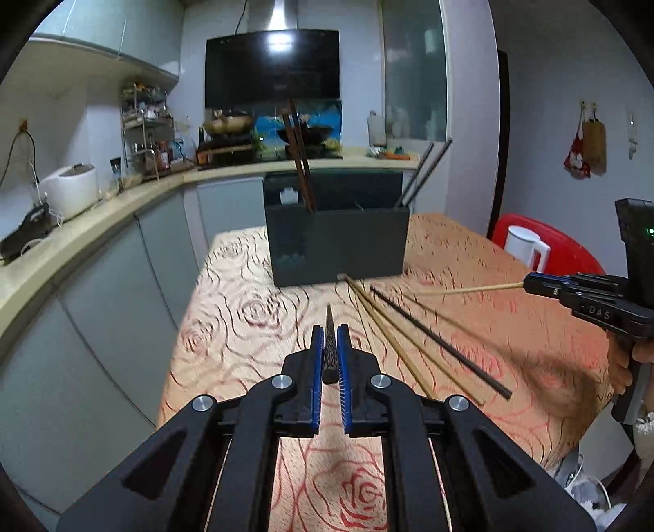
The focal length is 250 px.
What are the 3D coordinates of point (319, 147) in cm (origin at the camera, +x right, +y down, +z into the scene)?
(-4.3, -72.4, 134.8)

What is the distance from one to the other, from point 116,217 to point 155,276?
0.309m

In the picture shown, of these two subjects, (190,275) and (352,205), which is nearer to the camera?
(352,205)

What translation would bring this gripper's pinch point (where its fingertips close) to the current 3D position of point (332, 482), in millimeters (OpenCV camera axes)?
(5, 127, 13)

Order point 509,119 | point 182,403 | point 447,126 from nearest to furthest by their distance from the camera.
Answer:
1. point 182,403
2. point 447,126
3. point 509,119

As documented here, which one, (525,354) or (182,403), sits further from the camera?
(525,354)

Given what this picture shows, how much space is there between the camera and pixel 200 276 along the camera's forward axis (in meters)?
0.414

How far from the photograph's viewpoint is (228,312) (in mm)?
329

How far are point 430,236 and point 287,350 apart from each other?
441 mm

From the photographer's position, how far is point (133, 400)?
1.622ft

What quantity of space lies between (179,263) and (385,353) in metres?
1.046

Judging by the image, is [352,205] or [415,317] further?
[352,205]

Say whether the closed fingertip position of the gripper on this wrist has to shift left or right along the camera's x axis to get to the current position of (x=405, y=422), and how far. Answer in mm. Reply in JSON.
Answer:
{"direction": "right", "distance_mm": 21}

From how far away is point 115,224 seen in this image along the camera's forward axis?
1.736 ft

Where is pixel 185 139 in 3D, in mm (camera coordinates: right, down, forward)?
(-952, -888, 1335)

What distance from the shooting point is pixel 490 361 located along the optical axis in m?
0.236

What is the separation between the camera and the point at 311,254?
1.184ft

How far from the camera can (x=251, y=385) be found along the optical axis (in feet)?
0.745

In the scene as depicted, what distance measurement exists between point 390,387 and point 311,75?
1.694 metres

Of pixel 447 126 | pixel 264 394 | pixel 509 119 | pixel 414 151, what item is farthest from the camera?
pixel 509 119

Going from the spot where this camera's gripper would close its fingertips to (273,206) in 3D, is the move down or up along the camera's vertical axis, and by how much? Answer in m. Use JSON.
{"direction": "up", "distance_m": 0.121}

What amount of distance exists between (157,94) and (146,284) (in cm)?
123.4

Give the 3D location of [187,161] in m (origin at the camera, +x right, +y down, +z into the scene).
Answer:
(-0.797, -0.629, 1.187)

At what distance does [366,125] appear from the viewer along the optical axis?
1.527 m

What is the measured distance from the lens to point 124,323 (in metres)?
0.543

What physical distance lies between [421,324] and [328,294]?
0.139 meters

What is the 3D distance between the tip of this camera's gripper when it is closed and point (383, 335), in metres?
0.177
